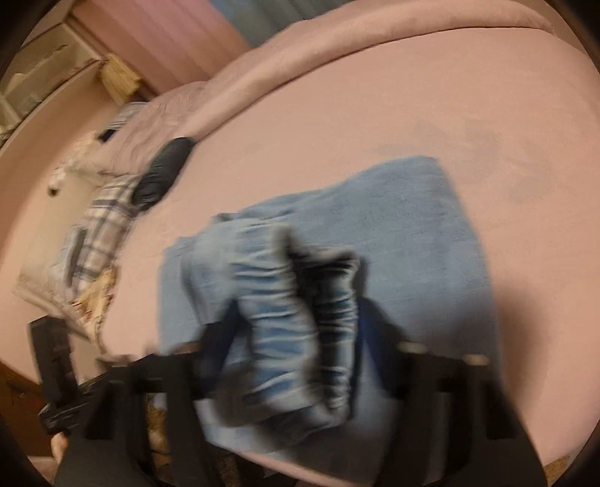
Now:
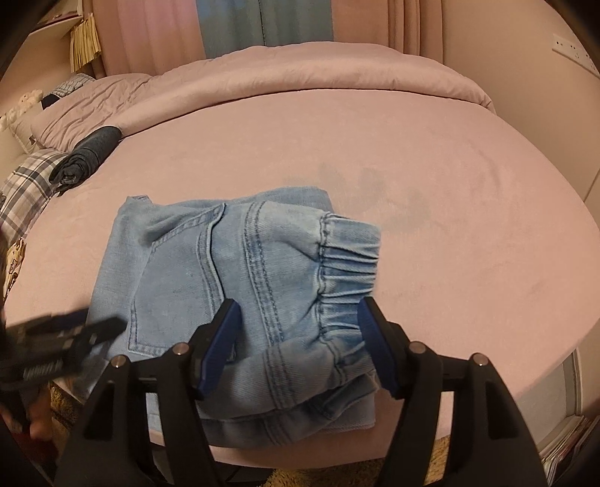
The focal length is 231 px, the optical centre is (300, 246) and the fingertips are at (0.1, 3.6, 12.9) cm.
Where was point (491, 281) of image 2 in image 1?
out of view
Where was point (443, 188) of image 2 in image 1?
[555, 131]
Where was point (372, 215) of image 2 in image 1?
[497, 180]
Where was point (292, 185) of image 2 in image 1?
[390, 156]
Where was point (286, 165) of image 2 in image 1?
[374, 130]
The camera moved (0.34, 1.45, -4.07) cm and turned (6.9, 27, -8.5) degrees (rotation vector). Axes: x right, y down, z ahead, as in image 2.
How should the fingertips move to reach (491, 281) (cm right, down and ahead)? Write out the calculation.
Match in image 1: out of view, so can't triangulate
Depth by eye ≈ 14.5 cm
Right of the camera ≈ 16.3 cm
Down from the camera ≈ 3.0 cm
From the fingertips = (right, down, depth) - fingertips = (16.3, 3.0, 14.5) - (0.1, 3.6, 12.9) = (16.2, -0.6, 1.6) cm
Would closing now pinch that exact spot? no
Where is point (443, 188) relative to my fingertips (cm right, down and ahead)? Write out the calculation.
Match in image 1: (555, 131)
Lens distortion: too large to triangulate
Depth by eye ≈ 21.9 cm
Right of the camera ≈ 16.1 cm
Down from the camera ≈ -6.5 cm
From the fingertips = (right, down, depth) - fingertips = (16.1, -6.5, 21.9) - (0.1, 3.6, 12.9) = (16.0, -10.1, 9.0) cm
Would closing now pinch that exact spot? no
